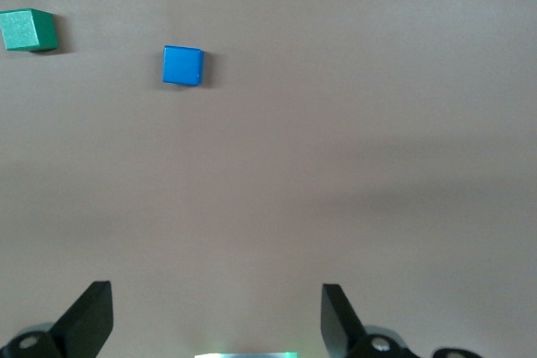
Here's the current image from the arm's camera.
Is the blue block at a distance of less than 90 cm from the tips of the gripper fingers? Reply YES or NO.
YES

